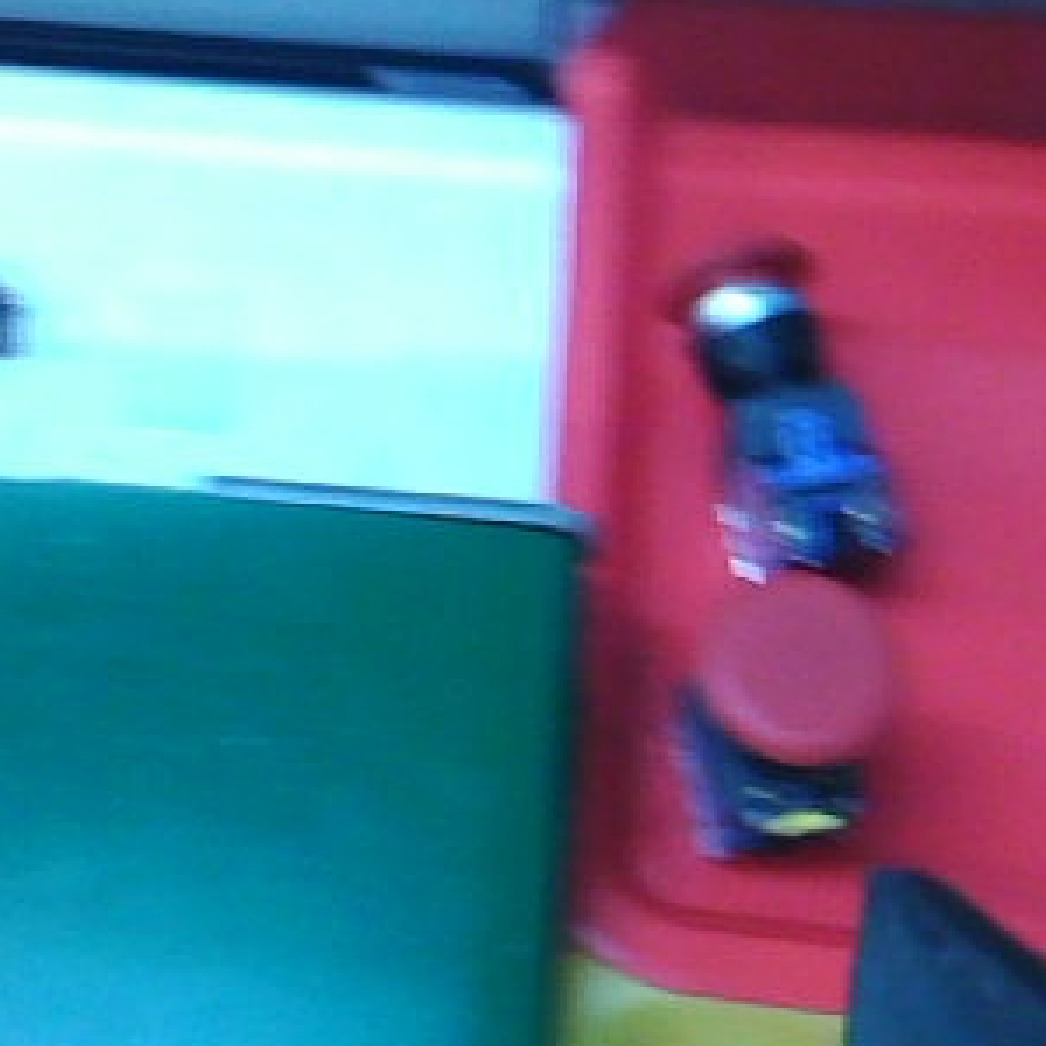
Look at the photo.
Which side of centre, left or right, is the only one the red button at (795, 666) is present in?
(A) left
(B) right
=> B
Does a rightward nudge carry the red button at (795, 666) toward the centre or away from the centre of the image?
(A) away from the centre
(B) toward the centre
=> A
